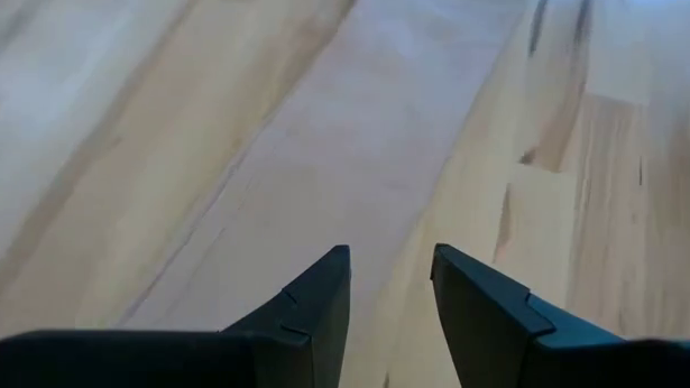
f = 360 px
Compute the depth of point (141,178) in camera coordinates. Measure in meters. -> 0.237
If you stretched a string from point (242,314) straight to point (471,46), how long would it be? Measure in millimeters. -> 254
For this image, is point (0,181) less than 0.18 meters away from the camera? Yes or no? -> no
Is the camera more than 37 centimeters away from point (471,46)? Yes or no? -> no
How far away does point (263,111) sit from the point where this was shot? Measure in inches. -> 10.2
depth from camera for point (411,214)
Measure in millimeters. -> 229
